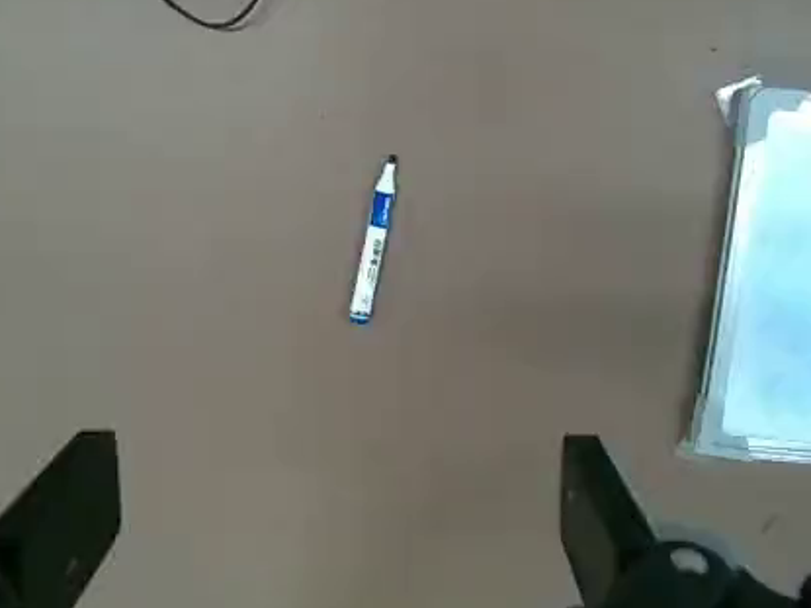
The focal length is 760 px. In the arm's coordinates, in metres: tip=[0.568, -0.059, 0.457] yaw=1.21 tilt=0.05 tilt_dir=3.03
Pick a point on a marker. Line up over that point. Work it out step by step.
Marker: pixel (384, 194)
Spot straight below the gripper: (390, 216)
Offset right in the image ≈ -0.005 m
Offset up in the image ≈ 0.018 m
Image right, in the arm's axes = (cos(yaw), sin(yaw)) = (cos(1.21), sin(1.21)) = (0.353, 0.936)
Image up, in the arm's axes = (-sin(yaw), cos(yaw)) = (-0.936, 0.353)
Move = offset right × image right + offset up × image up = -0.005 × (0.353, 0.936) + 0.018 × (-0.936, 0.353) = (-0.019, 0.002) m
Target = tip + move = (0.568, -0.059) + (-0.019, 0.002) = (0.549, -0.057) m
Distance to move = √((-0.019)² + 0.002²) = 0.019 m
Lined up already (within 0.02 m)? 0.019 < 0.02, so yes
